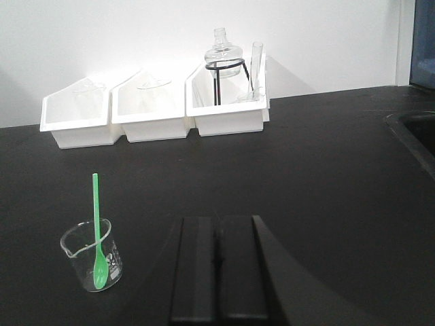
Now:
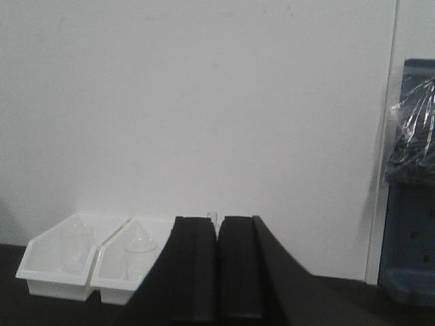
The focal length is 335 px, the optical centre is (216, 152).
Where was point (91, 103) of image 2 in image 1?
out of view
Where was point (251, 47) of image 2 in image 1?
out of view
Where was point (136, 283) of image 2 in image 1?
[156, 112]
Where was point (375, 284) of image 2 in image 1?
[407, 83]
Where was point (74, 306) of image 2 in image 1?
[103, 148]
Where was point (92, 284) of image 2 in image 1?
[113, 122]
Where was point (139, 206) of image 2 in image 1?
[146, 55]
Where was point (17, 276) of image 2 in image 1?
[41, 130]
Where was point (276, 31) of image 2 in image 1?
out of view
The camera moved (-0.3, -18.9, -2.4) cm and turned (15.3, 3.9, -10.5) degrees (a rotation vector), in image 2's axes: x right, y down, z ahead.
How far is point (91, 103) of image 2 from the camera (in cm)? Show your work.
Match in image 1: out of view, so can't triangulate
Depth ≈ 86.6 cm
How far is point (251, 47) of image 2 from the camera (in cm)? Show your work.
Match in image 1: out of view, so can't triangulate
Depth ≈ 79.6 cm
